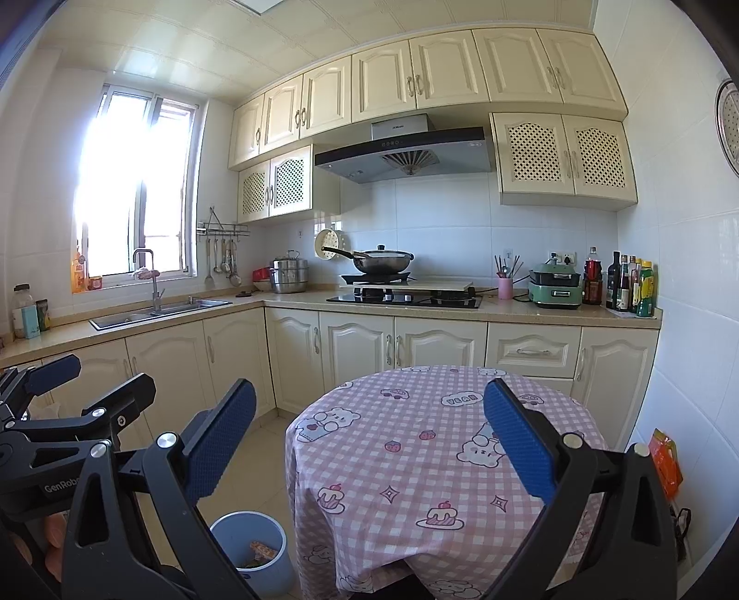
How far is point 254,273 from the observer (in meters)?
2.149

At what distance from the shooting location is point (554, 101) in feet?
2.923

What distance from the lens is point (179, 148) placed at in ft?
5.317

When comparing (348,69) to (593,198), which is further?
(348,69)

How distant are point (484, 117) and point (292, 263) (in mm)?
1540

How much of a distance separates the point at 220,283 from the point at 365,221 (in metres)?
1.171

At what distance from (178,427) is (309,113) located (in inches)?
76.77

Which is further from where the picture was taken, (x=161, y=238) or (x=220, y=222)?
(x=220, y=222)

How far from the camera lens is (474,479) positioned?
323 mm

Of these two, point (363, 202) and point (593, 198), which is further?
point (363, 202)

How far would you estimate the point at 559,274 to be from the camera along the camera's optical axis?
1016mm

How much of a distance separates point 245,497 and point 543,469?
139.7 cm

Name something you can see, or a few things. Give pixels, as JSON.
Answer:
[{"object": "orange packet", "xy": [664, 462]}]

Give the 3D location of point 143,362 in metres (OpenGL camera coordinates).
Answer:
(-0.983, -0.273, -0.941)

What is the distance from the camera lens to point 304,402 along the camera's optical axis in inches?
63.55

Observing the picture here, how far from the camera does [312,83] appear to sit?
1.461 meters

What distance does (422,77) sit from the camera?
115.8 cm

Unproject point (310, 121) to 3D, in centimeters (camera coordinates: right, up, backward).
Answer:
(-36.2, 112.4, -151.0)
